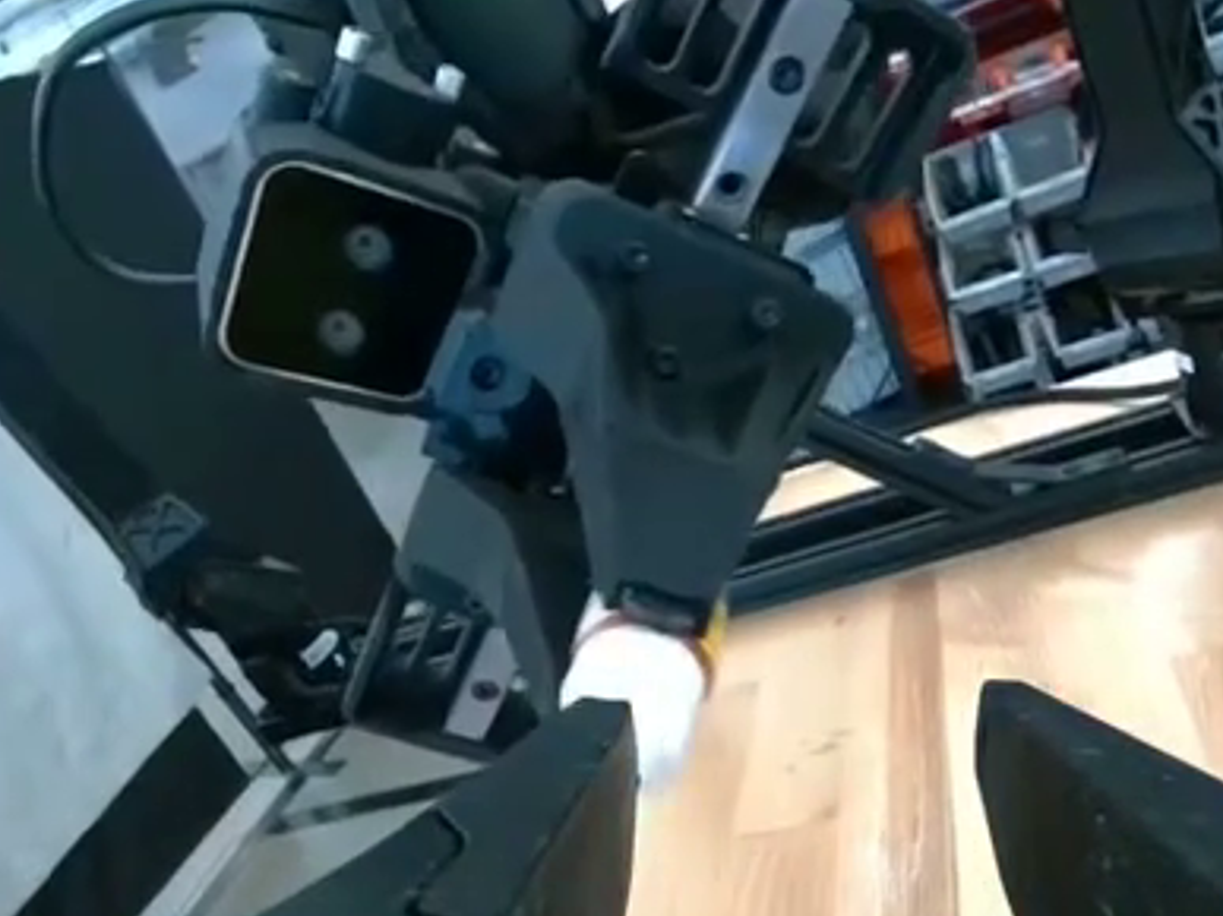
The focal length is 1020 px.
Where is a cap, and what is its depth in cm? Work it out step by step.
Pixel: (643, 674)
Edges: (568, 662), (701, 704)
Size in the image = √((701 - 568)² + (704 - 662)²) = 139 px
Real size ≈ 1.8 cm
Distance from the camera = focal length · real size / size in the image = 1020 · 1.8 / 139 = 13.2 cm
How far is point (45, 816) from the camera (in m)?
1.94
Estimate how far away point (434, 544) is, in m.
0.19
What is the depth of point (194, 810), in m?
2.28
